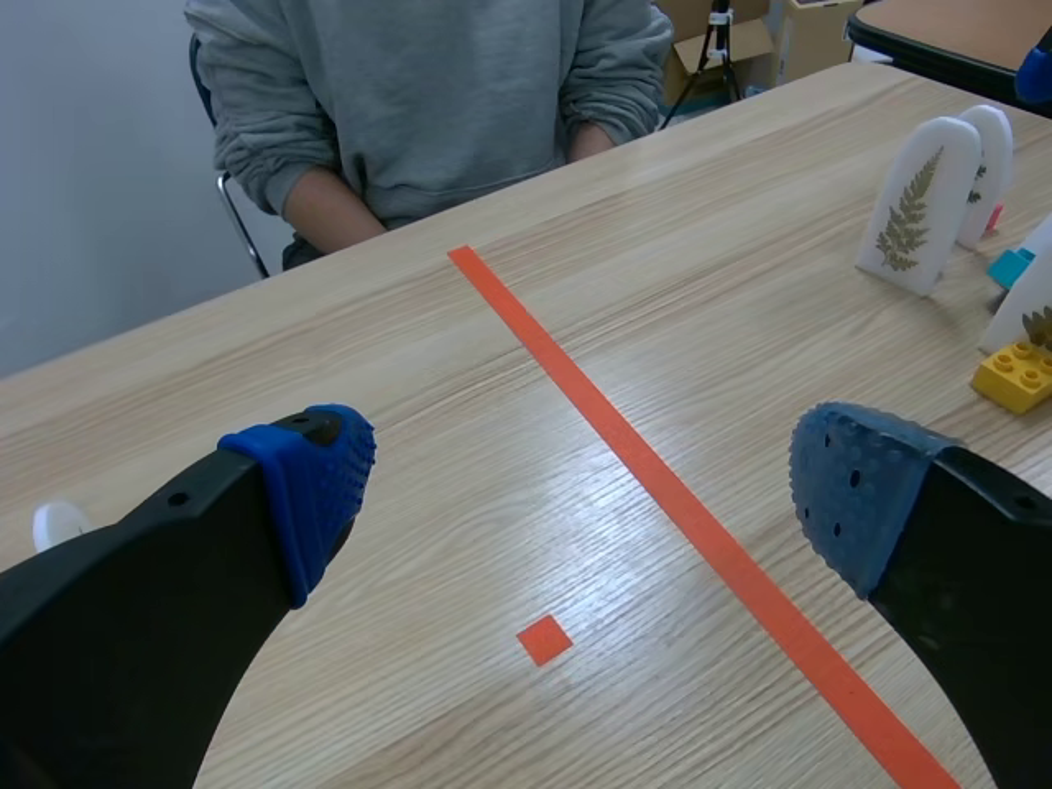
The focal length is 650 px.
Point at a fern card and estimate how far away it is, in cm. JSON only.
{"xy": [922, 206], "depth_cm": 41.8}
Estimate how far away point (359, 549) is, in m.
0.359
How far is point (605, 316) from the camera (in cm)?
47.1
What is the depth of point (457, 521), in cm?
36.5
